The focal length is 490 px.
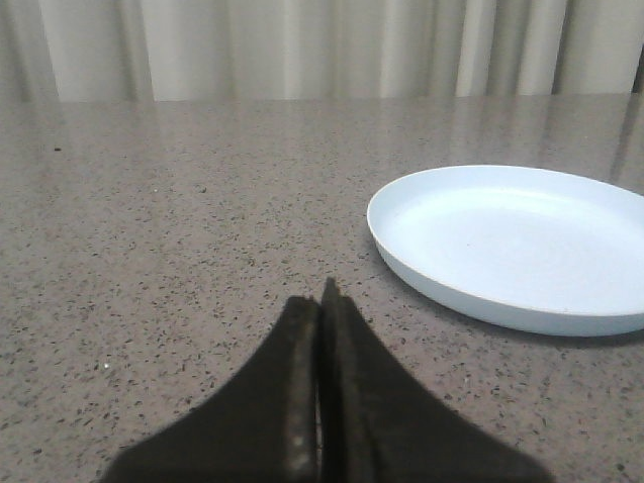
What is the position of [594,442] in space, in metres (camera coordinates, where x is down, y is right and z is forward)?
(0.072, 0.098, 0.182)

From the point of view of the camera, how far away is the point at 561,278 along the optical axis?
0.275m

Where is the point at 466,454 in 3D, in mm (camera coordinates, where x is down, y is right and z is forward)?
(26, 18, 63)

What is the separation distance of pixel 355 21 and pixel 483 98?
0.204 m

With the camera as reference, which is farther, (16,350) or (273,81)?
(273,81)

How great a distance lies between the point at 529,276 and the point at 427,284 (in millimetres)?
70

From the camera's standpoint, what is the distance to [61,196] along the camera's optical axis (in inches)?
15.11

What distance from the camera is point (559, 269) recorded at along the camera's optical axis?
0.284 m

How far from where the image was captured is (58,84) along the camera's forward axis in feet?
2.132

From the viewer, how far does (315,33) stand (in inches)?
25.46

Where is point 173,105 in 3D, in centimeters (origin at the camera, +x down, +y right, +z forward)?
(-18.1, -19.7, 65.4)

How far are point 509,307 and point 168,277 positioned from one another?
17.9 cm

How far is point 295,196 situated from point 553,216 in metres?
0.185

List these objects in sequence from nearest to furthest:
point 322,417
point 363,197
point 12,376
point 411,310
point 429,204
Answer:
point 322,417, point 12,376, point 411,310, point 429,204, point 363,197

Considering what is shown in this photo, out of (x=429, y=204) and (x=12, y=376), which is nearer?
(x=12, y=376)

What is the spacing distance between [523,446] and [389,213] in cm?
17.6

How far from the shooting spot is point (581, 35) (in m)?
0.676

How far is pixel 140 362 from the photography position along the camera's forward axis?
22.0 cm

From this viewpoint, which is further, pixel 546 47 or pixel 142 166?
pixel 546 47

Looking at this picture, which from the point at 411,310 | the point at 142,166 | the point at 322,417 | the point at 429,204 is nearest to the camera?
the point at 322,417

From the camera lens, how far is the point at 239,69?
2.211ft

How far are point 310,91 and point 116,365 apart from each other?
21.12 inches

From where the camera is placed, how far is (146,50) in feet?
2.124
